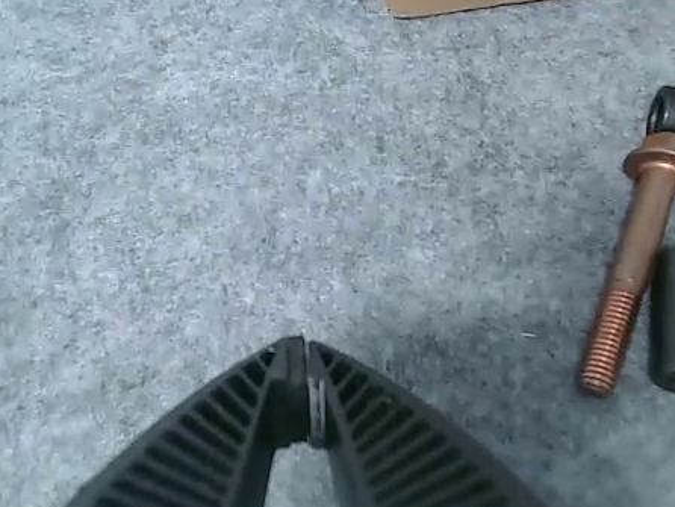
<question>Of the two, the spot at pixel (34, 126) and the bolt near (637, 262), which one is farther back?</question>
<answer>The spot at pixel (34, 126) is further away.</answer>
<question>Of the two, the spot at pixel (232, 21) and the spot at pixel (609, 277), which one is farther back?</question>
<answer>The spot at pixel (232, 21) is further away.</answer>
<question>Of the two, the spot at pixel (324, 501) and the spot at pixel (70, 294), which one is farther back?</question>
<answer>The spot at pixel (70, 294) is further away.</answer>
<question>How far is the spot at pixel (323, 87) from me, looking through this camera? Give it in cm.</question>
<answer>Its depth is about 22.0 centimeters.</answer>
